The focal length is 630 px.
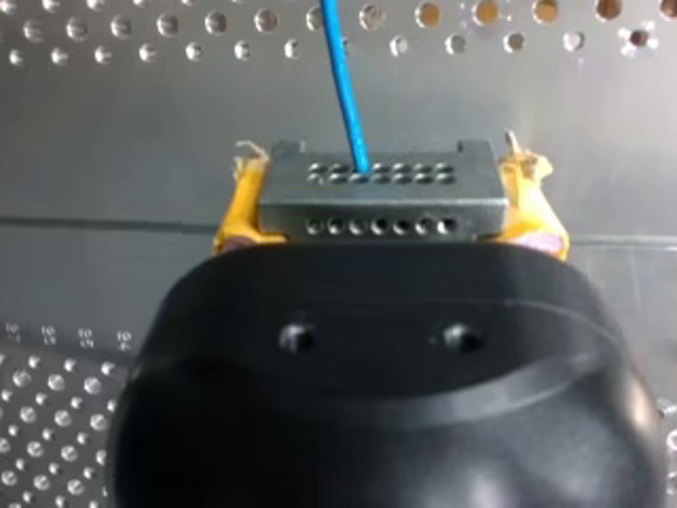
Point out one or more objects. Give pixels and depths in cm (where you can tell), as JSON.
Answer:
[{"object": "grey connector", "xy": [377, 176], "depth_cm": 12.5}, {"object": "blue cable", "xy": [341, 85]}]

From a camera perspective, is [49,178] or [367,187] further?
[49,178]

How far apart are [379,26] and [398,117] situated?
0.03 m

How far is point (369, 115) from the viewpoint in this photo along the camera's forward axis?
240mm

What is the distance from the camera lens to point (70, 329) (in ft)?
0.99

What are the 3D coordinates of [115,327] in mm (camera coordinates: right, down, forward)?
(-103, 34, 296)

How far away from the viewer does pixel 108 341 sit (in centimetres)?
29.9

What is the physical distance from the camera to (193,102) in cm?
25.5

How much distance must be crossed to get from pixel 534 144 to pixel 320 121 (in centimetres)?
8.0

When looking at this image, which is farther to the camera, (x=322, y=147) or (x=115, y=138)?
(x=115, y=138)

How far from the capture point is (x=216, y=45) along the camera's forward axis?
0.809ft

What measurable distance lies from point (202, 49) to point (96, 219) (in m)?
0.09

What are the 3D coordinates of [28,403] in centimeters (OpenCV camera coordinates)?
(-15.5, 7.4, 32.2)

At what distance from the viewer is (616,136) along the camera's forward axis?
0.22 meters

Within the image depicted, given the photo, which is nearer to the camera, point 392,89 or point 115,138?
point 392,89

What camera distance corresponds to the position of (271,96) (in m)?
0.25

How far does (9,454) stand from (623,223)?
316 mm

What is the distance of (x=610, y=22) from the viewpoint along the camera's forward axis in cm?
21.1
